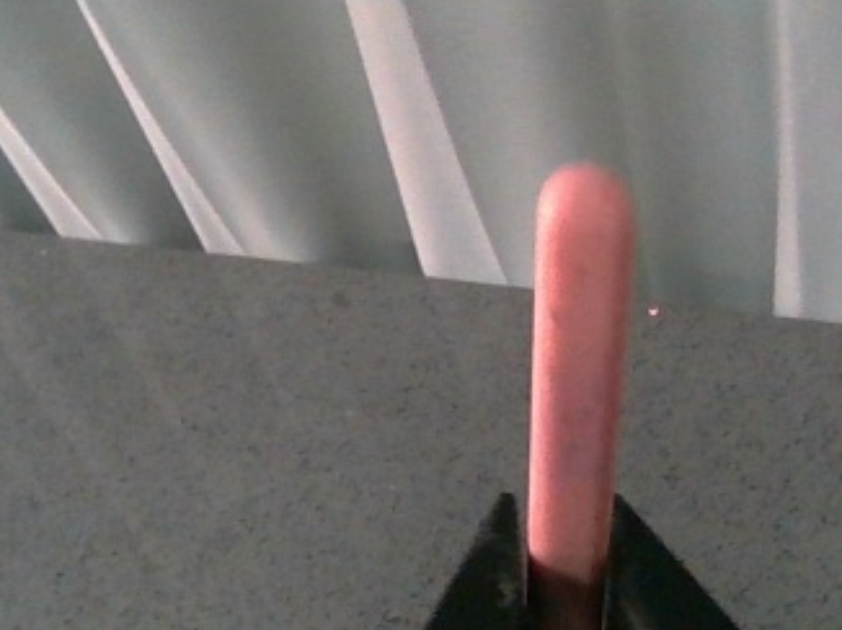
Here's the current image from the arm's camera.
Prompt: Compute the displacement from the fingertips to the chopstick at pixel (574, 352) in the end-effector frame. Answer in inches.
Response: 0.1 in right, 1.0 in up and 0.3 in back from the fingertips.

